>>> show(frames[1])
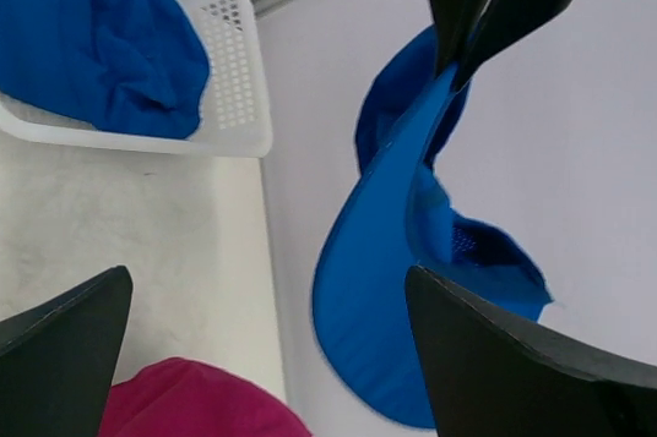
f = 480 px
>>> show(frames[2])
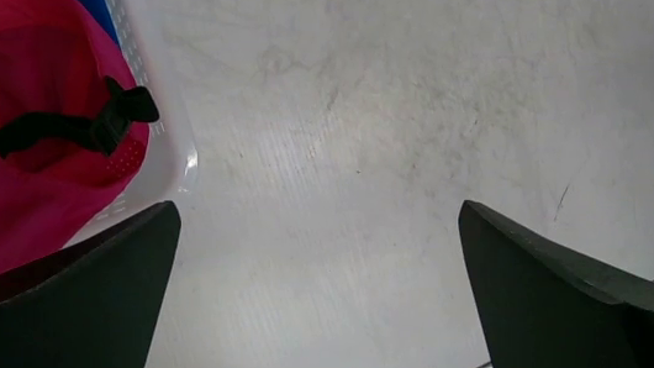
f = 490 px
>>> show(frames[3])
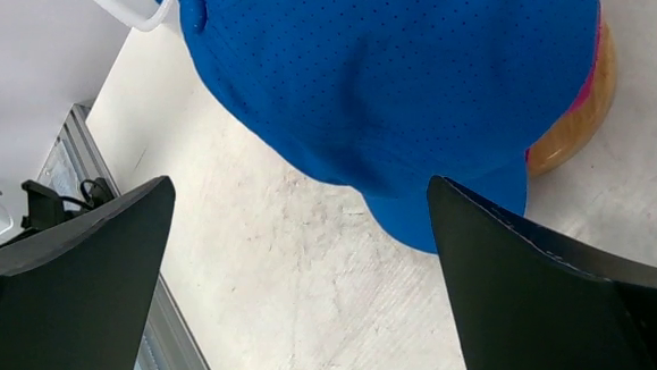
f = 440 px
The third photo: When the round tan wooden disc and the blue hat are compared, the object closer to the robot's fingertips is the blue hat.
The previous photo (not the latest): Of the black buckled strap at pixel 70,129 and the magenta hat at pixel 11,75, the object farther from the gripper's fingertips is the magenta hat.
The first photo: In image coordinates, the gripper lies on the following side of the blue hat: right.
